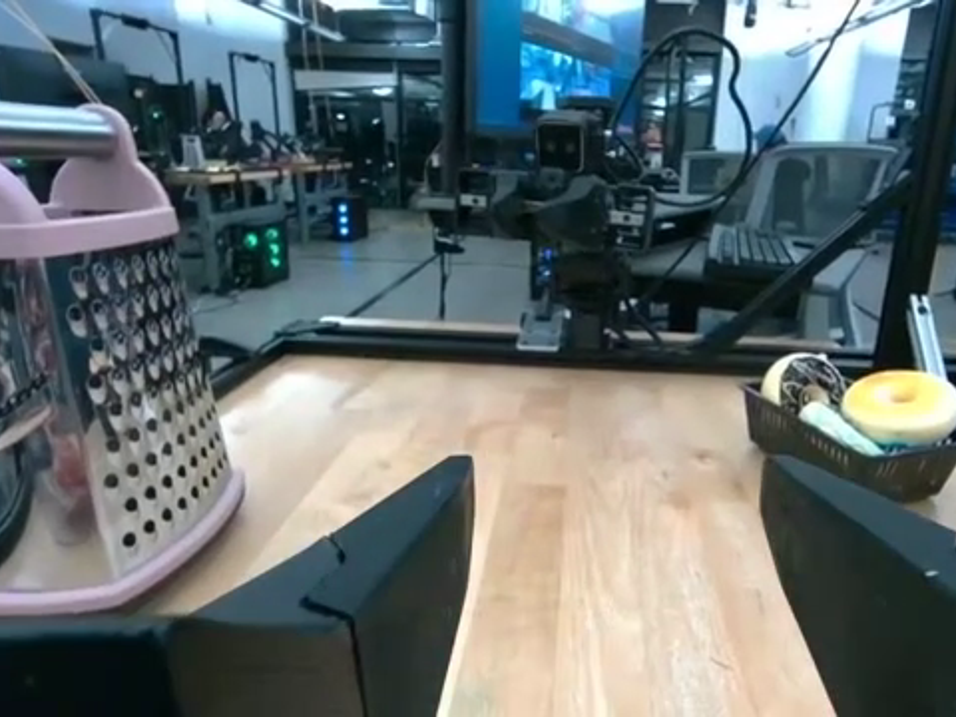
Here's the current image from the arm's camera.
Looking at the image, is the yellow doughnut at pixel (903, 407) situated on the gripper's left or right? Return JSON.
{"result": "right"}

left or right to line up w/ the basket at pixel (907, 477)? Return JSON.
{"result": "right"}

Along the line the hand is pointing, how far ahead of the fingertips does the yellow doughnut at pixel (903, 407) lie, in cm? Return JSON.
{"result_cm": 34.4}

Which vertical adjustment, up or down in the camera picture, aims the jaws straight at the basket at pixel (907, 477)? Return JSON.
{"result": "down"}

